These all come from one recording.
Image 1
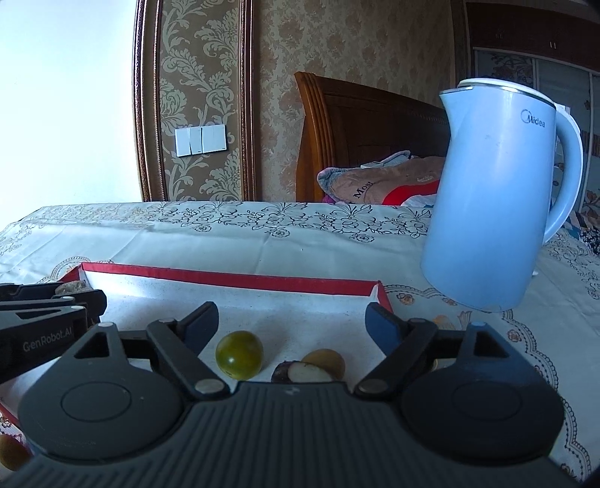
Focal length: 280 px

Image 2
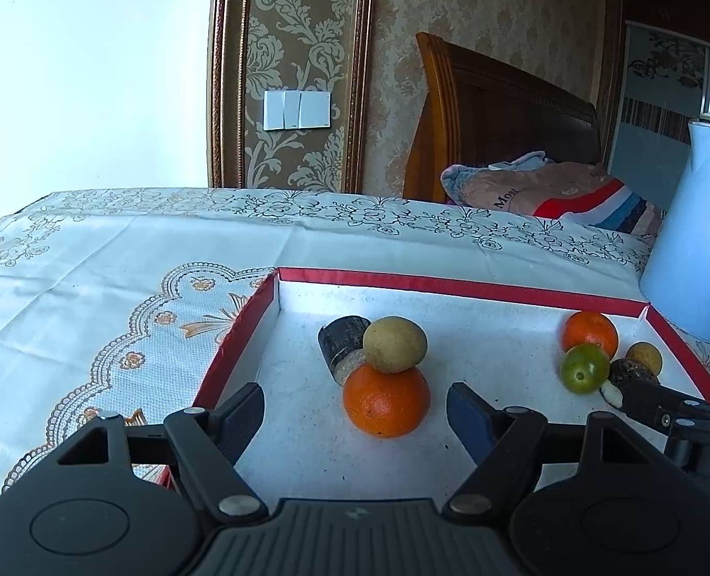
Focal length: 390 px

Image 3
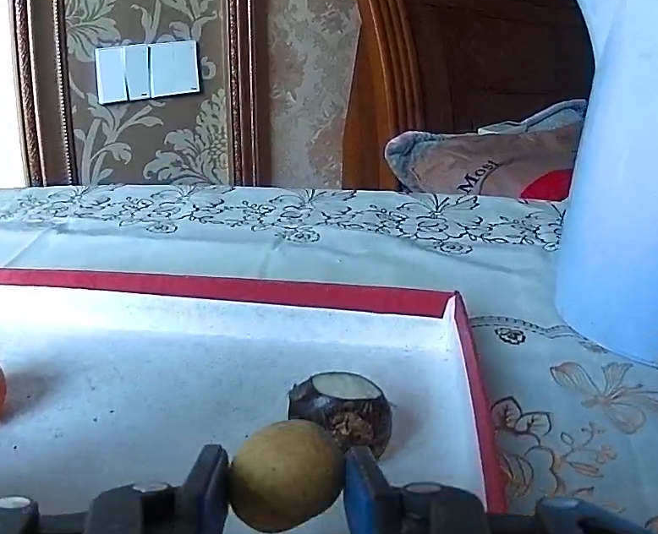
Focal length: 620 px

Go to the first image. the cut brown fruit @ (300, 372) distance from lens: 5.6 inches
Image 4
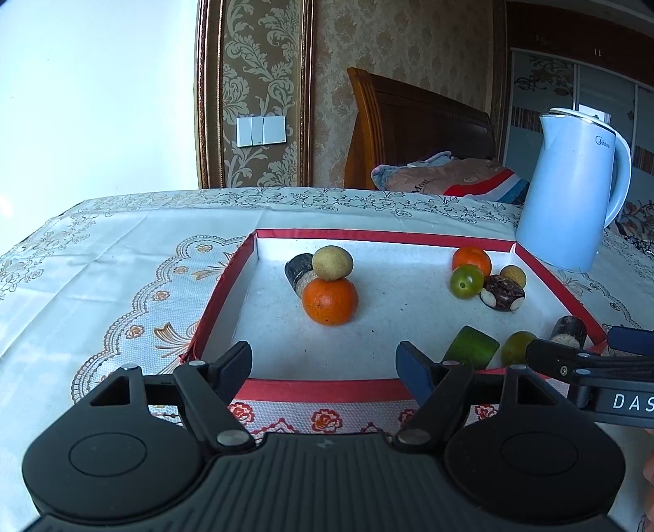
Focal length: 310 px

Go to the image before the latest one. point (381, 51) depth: 45.5 inches
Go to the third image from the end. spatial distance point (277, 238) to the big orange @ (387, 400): 10.4 inches
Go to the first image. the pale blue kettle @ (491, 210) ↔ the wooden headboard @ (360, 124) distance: 44.0 inches
